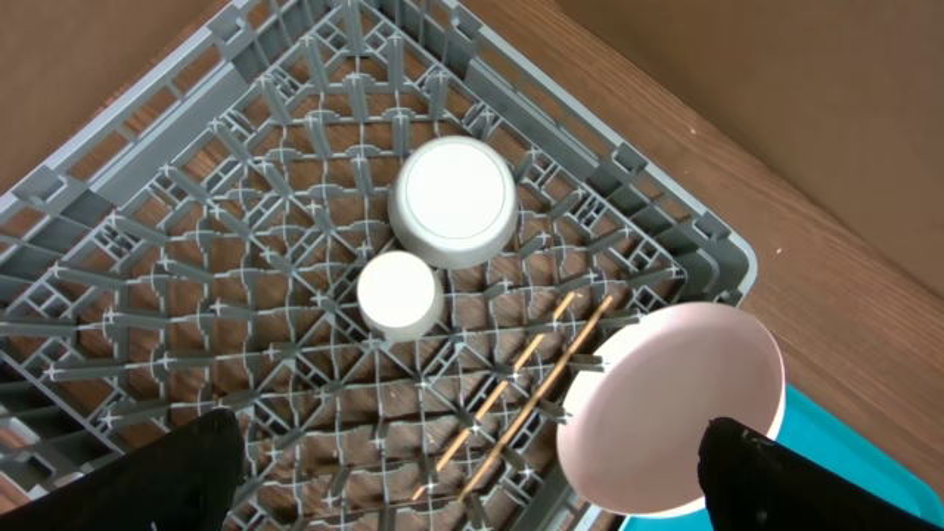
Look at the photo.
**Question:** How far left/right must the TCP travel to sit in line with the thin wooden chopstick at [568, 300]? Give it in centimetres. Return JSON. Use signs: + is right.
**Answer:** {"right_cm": 9.4}

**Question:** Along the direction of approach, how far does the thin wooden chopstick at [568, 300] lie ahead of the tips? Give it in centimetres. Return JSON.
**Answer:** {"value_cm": 33.8}

